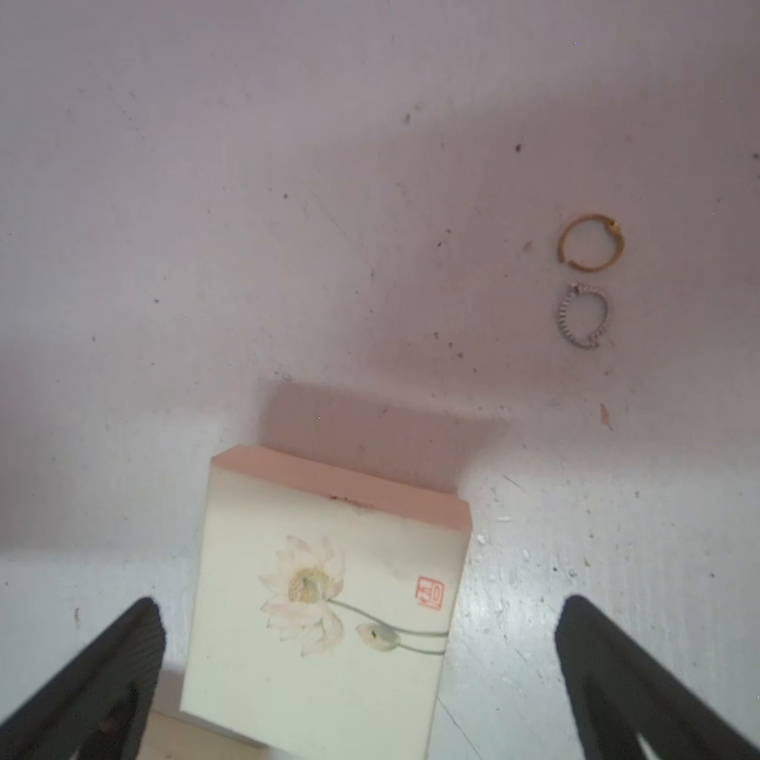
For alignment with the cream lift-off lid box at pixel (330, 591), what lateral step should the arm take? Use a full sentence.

Relative to the jaws, the side-to-side position of the cream lift-off lid box at pixel (330, 591) is 11 millimeters to the left.

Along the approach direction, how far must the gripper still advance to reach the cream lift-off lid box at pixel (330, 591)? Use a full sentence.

The along-axis distance from the fingertips to the cream lift-off lid box at pixel (330, 591) works out to 35 millimeters.

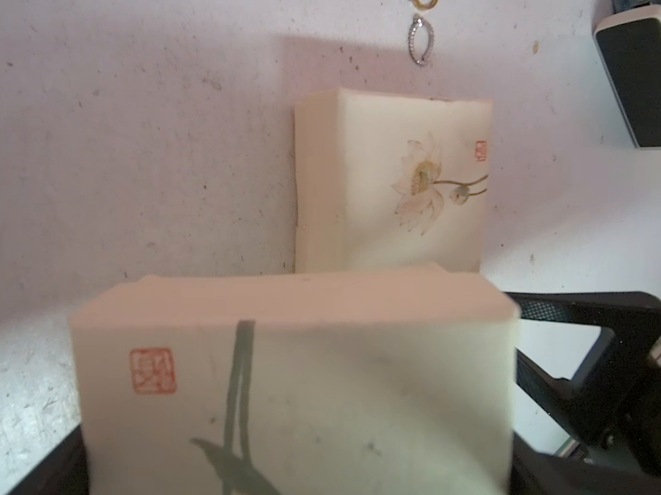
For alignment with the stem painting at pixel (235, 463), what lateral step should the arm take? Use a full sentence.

Relative to the jaws, the side-to-side position of the stem painting at pixel (235, 463) is 10 millimeters to the left.

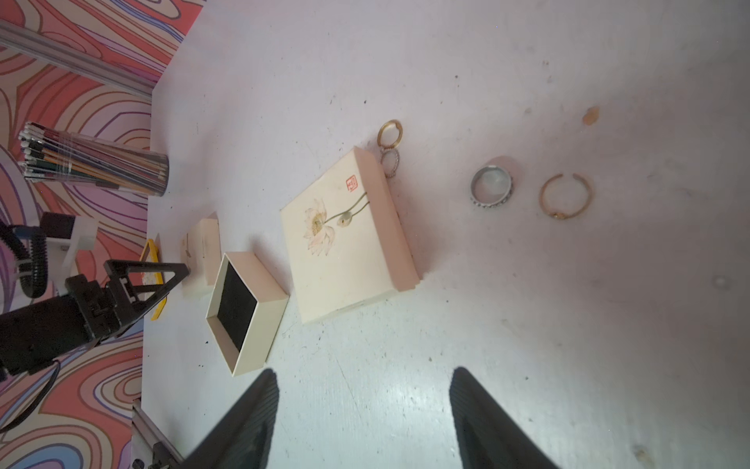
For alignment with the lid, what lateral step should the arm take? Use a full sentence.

Relative to the jaws, the side-to-side position of the lid is 14 millimeters to the left.

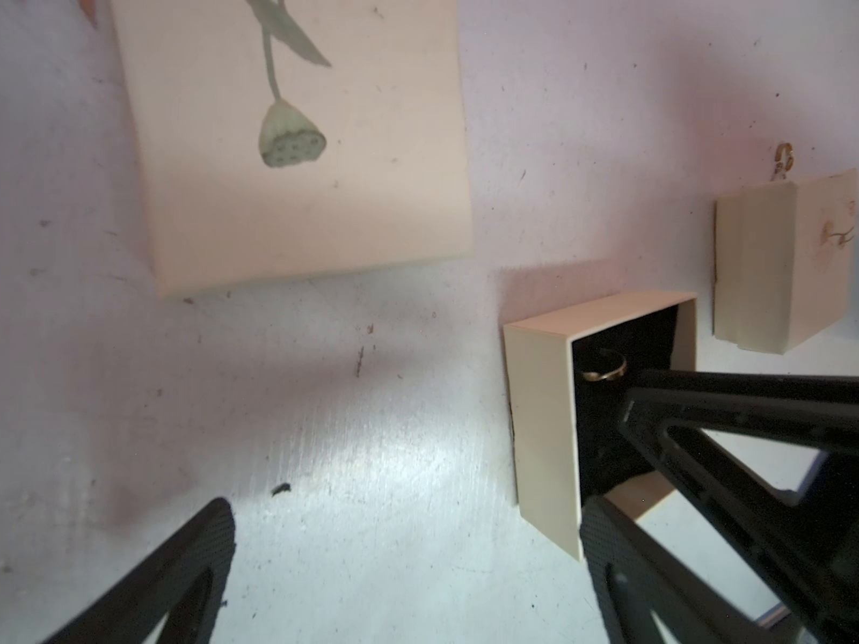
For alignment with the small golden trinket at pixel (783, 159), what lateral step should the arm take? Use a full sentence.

Relative to the jaws, the side-to-side position of the small golden trinket at pixel (783, 159) is 262 millimeters to the right.

